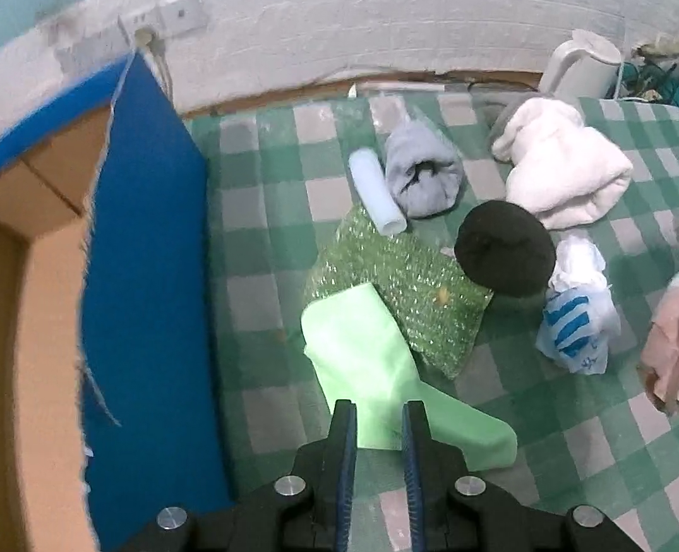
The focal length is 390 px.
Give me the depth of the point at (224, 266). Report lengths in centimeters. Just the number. 23.2
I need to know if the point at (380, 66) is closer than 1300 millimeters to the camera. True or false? True.
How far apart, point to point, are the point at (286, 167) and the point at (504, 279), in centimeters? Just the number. 16.7
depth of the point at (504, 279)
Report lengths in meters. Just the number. 0.216
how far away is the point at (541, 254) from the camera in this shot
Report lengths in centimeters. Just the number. 20.2
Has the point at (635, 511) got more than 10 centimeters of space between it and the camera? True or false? True.
